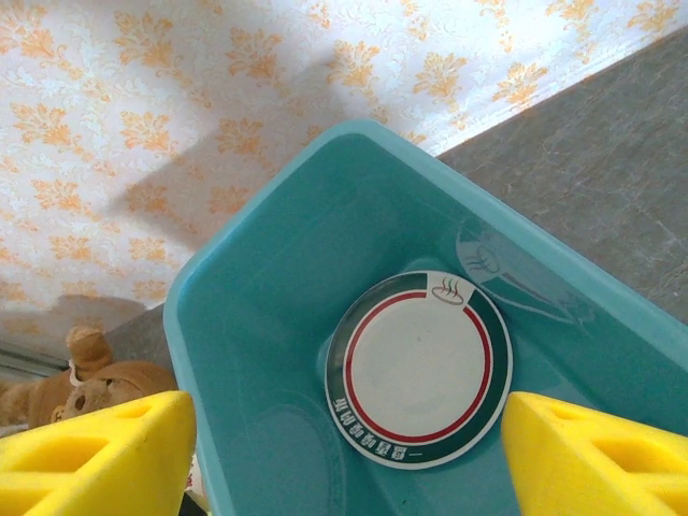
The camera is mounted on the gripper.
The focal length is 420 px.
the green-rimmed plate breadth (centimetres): 17.7
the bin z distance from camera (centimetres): 39.4
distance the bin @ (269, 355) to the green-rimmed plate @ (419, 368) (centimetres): 14.0
